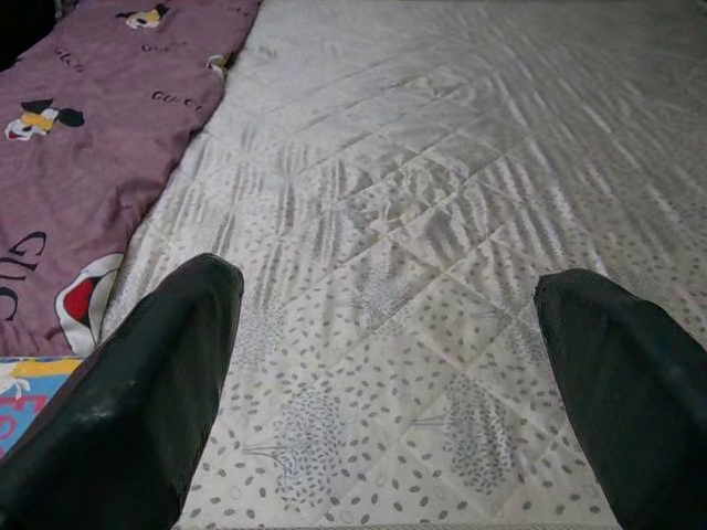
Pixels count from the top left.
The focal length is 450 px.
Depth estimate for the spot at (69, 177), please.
63.0 centimetres.

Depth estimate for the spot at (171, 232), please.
59.5 centimetres.

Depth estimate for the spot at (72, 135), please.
71.9 centimetres.

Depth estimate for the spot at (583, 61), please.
99.1 centimetres.

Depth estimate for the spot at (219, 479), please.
38.2 centimetres.

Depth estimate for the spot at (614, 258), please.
56.2 centimetres.

